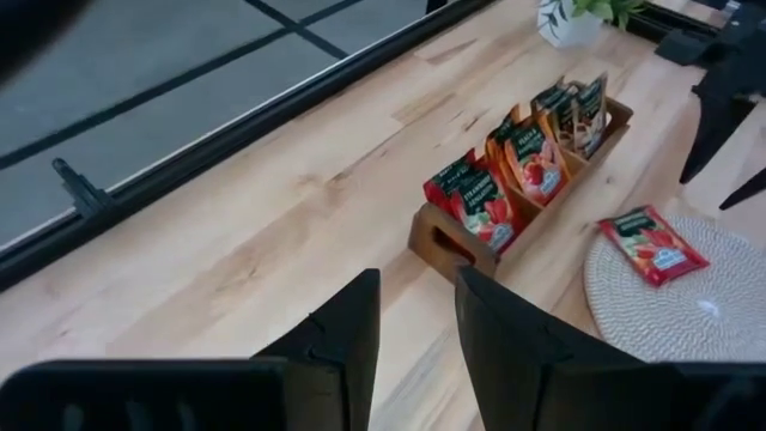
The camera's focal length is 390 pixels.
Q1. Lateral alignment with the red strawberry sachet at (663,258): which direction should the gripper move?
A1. right

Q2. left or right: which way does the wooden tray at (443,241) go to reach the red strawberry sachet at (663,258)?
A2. right

